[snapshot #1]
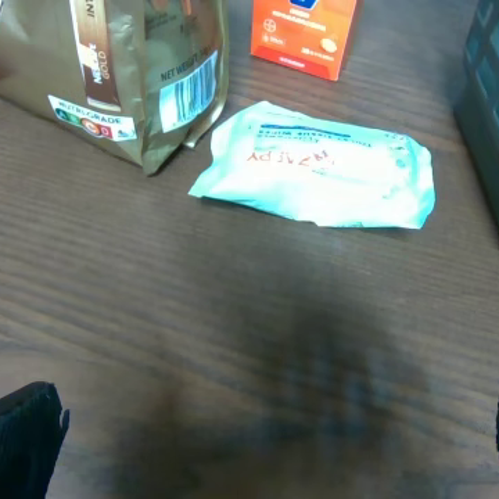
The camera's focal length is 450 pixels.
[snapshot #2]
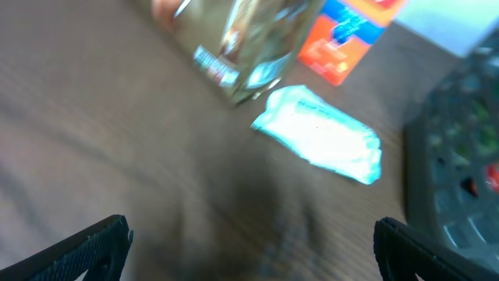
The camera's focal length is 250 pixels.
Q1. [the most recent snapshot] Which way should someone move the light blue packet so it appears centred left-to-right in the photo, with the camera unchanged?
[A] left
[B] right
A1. A

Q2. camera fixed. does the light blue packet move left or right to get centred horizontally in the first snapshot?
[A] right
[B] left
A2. B

